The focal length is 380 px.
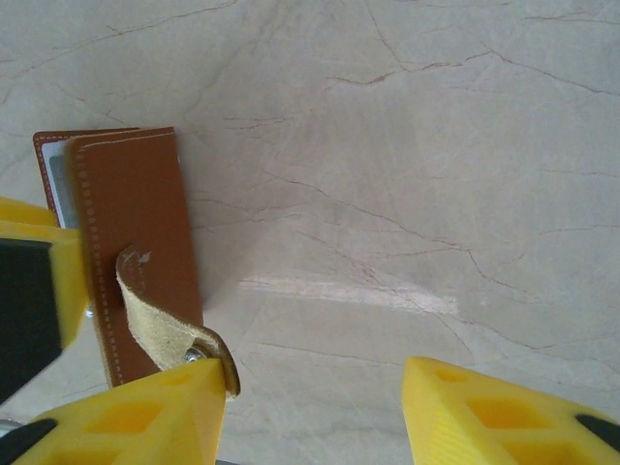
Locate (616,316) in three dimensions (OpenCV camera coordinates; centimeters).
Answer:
(14.6, 3.9, 17.7)

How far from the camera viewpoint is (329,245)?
19.3 centimetres

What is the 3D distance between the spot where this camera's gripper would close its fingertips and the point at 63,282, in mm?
78

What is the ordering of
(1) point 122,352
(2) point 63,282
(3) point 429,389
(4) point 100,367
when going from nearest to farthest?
(3) point 429,389 → (2) point 63,282 → (1) point 122,352 → (4) point 100,367

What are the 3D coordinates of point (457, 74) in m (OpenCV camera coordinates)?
(0.064, -0.068, 0.160)

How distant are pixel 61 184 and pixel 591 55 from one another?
0.246 meters

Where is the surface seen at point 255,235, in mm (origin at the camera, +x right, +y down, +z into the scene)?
(-26, 1, 199)

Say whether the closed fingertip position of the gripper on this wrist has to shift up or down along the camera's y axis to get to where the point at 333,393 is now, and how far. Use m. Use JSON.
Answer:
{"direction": "down", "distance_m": 0.057}

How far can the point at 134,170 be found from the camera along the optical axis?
15.2 cm

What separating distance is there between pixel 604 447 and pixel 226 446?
0.240 metres

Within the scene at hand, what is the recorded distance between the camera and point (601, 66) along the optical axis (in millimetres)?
150

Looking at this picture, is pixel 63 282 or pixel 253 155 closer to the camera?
pixel 63 282

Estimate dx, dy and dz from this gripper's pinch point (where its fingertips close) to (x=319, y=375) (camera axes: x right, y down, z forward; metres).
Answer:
(0.006, 0.046, 0.124)

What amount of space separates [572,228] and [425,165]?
7.1 centimetres

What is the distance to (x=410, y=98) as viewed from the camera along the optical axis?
0.166 meters

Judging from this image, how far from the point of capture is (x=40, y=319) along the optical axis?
107mm

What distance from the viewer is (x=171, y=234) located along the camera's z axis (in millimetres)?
179

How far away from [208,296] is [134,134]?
9.9 centimetres

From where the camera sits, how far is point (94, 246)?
0.128m

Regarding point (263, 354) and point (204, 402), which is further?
point (263, 354)

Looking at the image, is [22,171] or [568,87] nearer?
[568,87]

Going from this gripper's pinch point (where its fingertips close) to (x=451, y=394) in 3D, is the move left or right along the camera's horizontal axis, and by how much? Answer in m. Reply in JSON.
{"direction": "right", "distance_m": 0.025}

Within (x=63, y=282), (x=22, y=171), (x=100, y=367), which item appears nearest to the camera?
(x=63, y=282)

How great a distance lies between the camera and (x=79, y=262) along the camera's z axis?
12.0 centimetres

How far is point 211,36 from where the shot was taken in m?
0.174

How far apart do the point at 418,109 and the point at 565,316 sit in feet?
0.398
